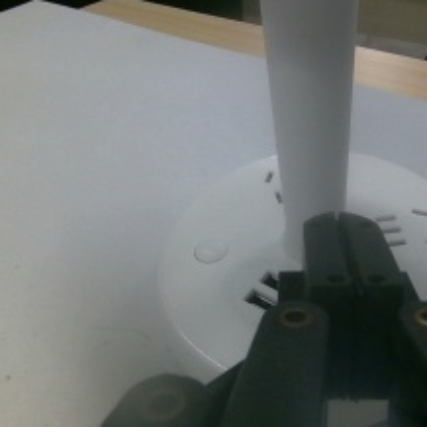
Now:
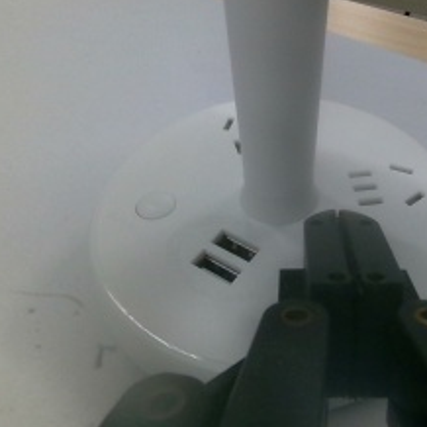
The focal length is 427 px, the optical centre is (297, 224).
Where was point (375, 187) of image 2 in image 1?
[399, 229]
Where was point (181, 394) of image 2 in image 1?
on the gripper
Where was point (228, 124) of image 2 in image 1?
[269, 177]
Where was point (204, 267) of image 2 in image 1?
[254, 303]
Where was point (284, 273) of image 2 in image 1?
on the gripper
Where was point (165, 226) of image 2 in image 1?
[219, 268]
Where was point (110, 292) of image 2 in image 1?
[177, 326]
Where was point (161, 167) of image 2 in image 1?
[214, 217]
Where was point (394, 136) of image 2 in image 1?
[416, 182]
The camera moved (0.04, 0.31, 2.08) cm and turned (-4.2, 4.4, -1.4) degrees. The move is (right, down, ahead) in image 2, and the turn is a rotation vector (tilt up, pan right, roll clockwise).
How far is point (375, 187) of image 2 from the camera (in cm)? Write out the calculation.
In image 1: (399, 229)
Lens distortion: small
Without the rotation = (399, 229) rotated by (4.2, -4.4, 1.4) degrees = (365, 200)
Parallax in y = 200 - 187 = 13 px
Pixels from centre = 200 - 224 = -24 px
Depth = (focal length * move down - pixels from centre * move ahead) / parallax = (427 * 0.31 - (-24) * 2.08) / 13 = (132.37 - (-49.92)) / 13 = 182.29 / 13 = 14.0 cm
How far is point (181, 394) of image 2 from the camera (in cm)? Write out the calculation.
In image 1: it moves with the camera, so can't triangulate
Depth ~ 5.7 cm
